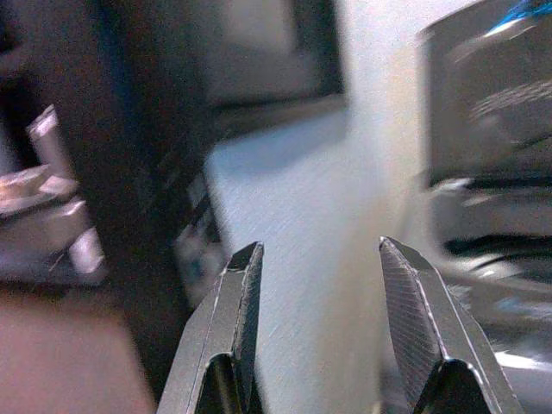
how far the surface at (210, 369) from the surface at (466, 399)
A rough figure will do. They're about 5 cm apart.
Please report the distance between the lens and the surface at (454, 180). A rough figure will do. It's 61 cm away.
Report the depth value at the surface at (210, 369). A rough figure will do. 7 cm from the camera.
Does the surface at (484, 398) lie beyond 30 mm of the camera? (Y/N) Y
